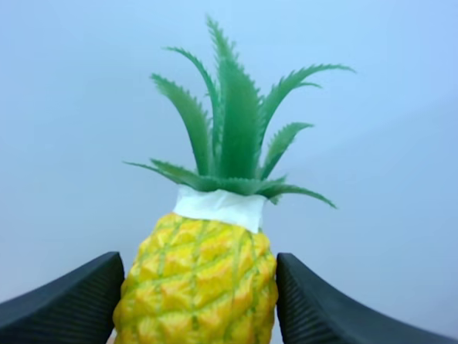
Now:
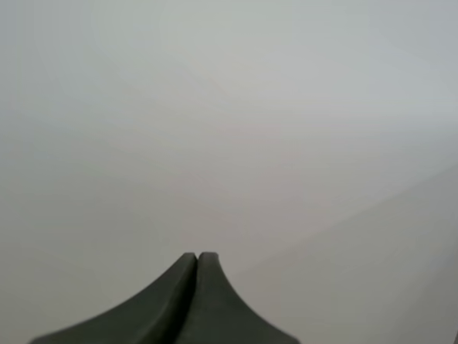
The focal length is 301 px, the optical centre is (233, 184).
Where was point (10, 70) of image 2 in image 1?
out of view
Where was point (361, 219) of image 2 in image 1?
out of view
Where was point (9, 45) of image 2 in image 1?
out of view
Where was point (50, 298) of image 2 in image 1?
[94, 158]
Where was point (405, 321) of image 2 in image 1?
out of view
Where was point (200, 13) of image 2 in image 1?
out of view
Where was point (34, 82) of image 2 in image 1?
out of view
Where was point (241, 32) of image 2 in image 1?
out of view
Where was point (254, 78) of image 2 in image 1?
out of view
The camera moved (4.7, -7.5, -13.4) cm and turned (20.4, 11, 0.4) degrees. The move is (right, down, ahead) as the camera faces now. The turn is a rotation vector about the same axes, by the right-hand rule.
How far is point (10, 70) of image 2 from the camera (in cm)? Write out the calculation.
Same point in image 1: out of view, so can't triangulate
Depth by eye ~ 34.6 cm
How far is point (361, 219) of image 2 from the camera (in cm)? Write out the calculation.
Same point in image 1: out of view, so can't triangulate
Depth by eye ~ 40.2 cm
